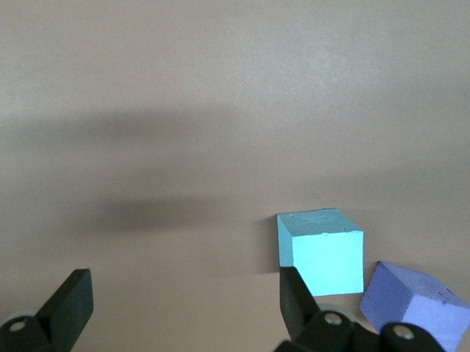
gap between jaw tips and the light blue block at (320, 250)? Round it. Don't use digits.

sixteen centimetres

How far is the purple block at (417, 306) displaced sideways from the gripper fingers? Round it. Don't use digits.

right by twenty centimetres

Tell me how much farther the gripper must advance to line up with the purple block at (417, 306). Round it. Don't use digits.

eleven centimetres

